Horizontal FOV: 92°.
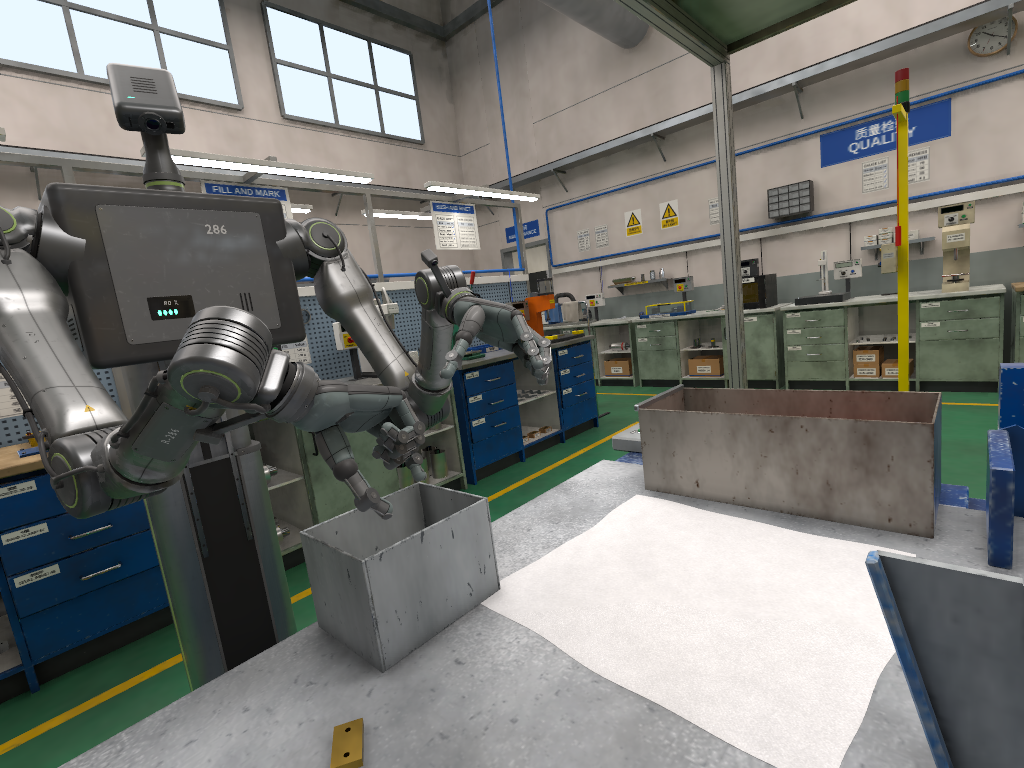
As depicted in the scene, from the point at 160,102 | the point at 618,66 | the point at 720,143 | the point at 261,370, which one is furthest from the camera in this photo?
the point at 618,66

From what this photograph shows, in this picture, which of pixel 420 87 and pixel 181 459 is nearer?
pixel 181 459

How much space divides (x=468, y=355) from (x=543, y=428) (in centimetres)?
100.1

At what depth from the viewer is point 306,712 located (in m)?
0.532

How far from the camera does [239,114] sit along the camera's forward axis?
19.345ft

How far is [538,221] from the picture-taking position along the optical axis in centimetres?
760.2

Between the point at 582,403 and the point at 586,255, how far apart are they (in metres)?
3.463

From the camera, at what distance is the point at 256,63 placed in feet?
19.778

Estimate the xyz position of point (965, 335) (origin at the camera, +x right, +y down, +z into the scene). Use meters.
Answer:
(3.740, -0.400, 4.092)

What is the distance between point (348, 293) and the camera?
1083 mm

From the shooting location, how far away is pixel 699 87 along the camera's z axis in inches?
224.89

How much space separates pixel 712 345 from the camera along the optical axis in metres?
5.628

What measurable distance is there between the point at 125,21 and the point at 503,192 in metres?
4.568

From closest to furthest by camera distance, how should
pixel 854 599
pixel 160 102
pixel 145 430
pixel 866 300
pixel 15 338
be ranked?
1. pixel 145 430
2. pixel 854 599
3. pixel 15 338
4. pixel 160 102
5. pixel 866 300

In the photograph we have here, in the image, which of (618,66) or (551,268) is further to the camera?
(551,268)

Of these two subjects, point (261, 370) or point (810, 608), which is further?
point (810, 608)

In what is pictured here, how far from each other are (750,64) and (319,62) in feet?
17.496

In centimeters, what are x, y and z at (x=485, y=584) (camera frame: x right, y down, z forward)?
(-3.7, 28.1, 69.5)

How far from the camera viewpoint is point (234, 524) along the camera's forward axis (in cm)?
113.4

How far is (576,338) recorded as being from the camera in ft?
14.054

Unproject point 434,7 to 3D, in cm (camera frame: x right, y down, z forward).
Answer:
(-124.7, -605.9, 798.6)

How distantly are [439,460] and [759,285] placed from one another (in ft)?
12.617

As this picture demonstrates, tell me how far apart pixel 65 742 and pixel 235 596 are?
1.111 metres
